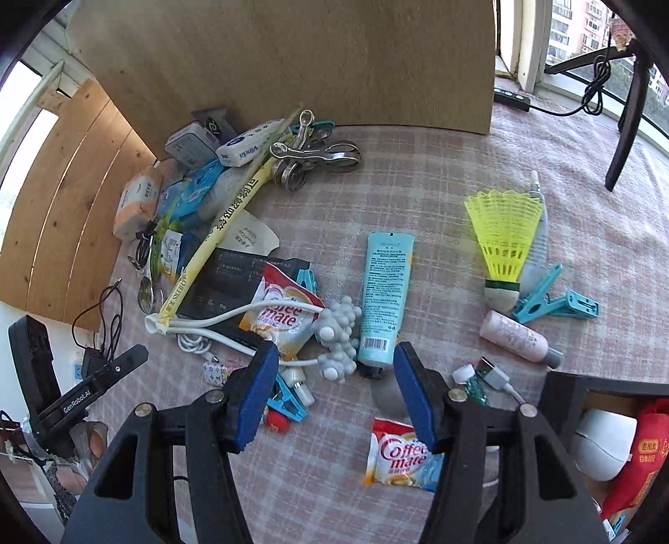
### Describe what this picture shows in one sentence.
Black robot grippers with blue pads reach over a checked tablecloth strewn with small items such as a teal tube, a yellow shuttlecock, creamer sachets, clips, cables and a pile of other household things.

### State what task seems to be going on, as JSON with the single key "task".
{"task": "picking up and sorting assorted small items on a table"}

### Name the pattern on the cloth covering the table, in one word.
Checked

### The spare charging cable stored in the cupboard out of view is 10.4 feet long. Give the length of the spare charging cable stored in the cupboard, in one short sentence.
The spare charging cable is 10.4 feet long.

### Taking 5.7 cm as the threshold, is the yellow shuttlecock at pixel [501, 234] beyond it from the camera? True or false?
True

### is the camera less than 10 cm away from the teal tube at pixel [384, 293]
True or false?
False

